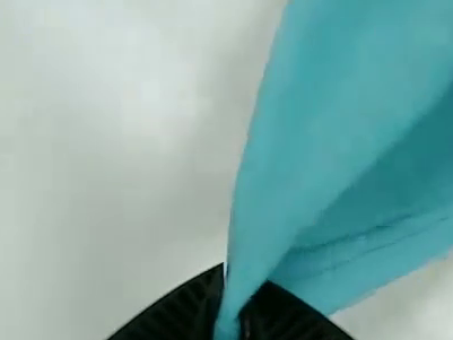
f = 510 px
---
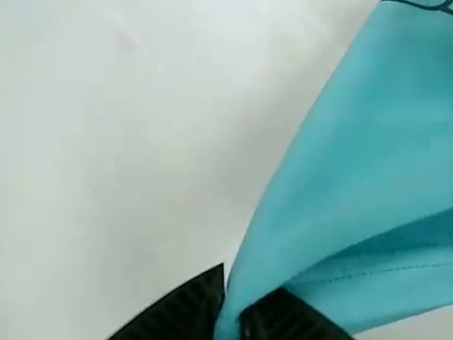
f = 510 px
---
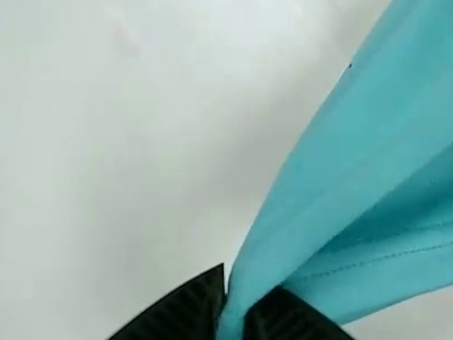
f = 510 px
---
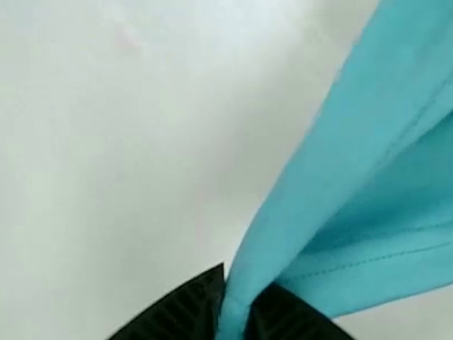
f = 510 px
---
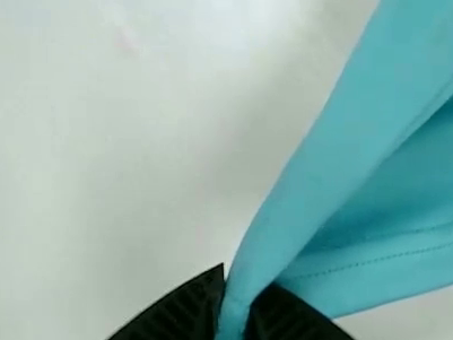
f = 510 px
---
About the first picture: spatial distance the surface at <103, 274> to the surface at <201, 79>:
15 cm
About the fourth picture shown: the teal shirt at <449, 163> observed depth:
21 cm
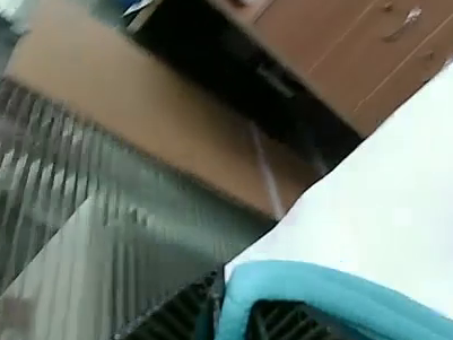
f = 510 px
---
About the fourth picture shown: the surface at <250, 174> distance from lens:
31 cm
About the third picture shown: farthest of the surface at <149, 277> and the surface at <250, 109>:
the surface at <149, 277>
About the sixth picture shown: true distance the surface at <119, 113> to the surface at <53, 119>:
20 cm
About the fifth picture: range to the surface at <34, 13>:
39 cm
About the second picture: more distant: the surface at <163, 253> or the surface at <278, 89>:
the surface at <163, 253>
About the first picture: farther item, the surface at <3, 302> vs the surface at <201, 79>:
the surface at <3, 302>
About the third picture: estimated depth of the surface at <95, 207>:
38 cm
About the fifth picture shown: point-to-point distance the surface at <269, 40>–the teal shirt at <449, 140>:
13 cm
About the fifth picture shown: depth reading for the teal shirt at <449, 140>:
21 cm
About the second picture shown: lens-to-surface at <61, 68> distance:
38 cm
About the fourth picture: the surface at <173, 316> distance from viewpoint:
11 cm
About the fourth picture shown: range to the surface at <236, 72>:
31 cm
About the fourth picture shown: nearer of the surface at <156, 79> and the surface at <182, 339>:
the surface at <182, 339>
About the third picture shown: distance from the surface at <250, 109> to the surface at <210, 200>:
6 cm
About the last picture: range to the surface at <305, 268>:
13 cm
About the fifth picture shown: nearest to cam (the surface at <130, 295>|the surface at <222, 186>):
the surface at <222, 186>
